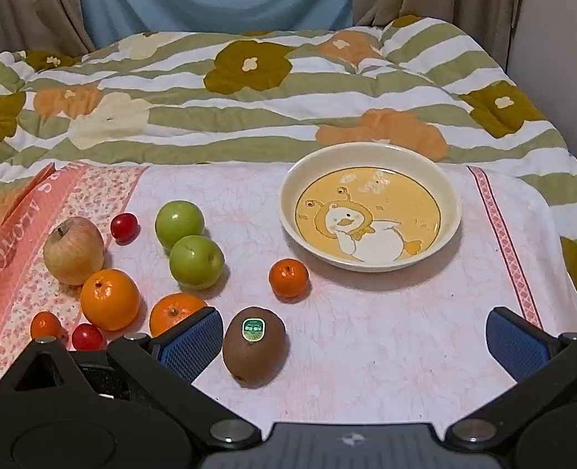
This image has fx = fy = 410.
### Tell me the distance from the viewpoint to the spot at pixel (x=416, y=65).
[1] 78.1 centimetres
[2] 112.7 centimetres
2

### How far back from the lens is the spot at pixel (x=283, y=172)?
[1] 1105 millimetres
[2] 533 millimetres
2

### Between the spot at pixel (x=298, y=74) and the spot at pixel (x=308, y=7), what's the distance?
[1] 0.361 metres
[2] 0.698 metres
2

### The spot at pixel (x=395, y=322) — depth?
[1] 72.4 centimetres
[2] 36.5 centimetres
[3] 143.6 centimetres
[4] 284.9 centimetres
2

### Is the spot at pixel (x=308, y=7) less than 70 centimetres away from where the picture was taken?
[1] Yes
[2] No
2

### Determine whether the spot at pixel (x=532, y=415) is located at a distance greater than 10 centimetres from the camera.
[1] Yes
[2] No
2

